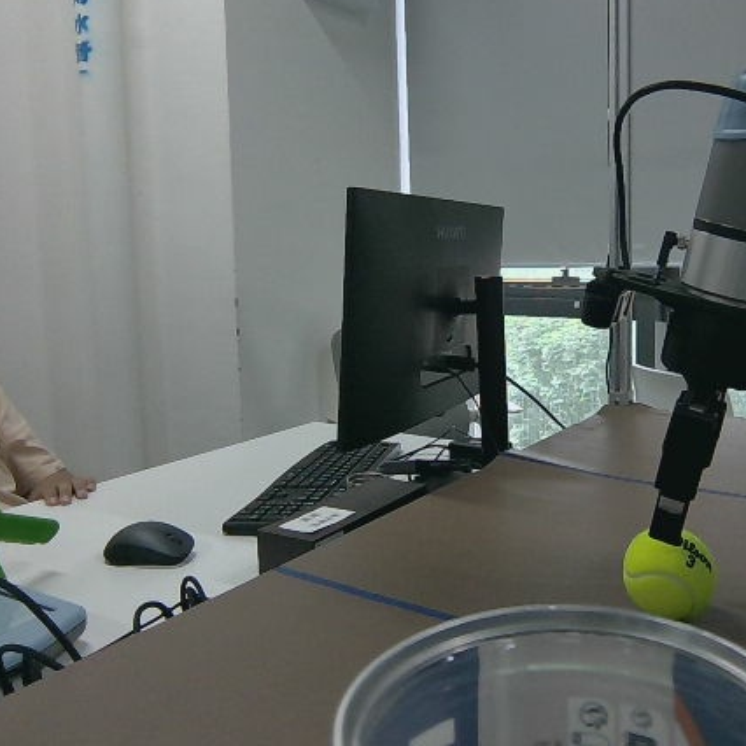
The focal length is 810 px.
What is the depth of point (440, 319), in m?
1.175
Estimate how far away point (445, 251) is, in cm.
118.0
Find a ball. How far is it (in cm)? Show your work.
Pixel: (668, 578)
Opposite edges: (624, 576), (717, 576)
Size in pixels = 717 − 624 = 93 px
Physical size ≈ 6.7 cm
Distance = focal length × physical size ÷ size in pixels = 810 × 6.7 ÷ 93 = 58.4 cm
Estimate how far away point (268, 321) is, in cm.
234.2
